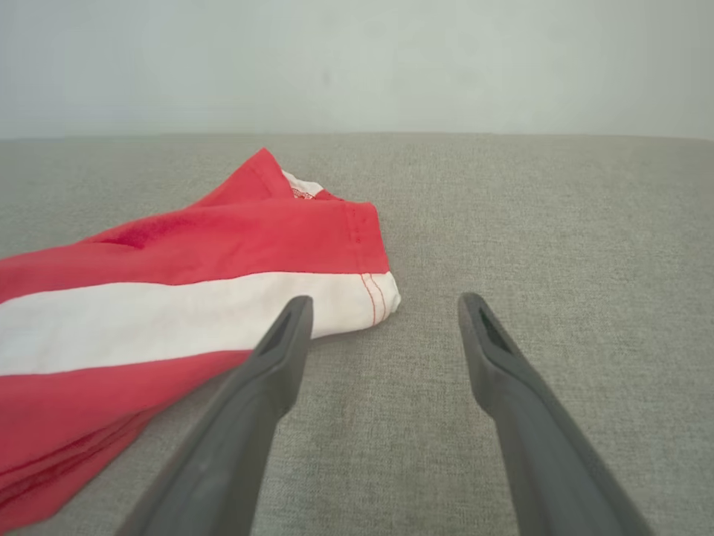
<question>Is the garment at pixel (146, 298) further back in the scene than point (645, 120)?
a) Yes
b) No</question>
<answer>b)</answer>
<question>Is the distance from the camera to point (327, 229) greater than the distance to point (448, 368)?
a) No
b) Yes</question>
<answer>b)</answer>
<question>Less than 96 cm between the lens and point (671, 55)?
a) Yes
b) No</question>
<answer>a)</answer>
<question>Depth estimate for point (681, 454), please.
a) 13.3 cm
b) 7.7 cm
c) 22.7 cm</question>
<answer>a)</answer>
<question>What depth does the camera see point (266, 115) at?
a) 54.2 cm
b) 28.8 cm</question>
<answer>a)</answer>
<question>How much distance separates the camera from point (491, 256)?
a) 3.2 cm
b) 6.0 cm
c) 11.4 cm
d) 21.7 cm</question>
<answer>d)</answer>
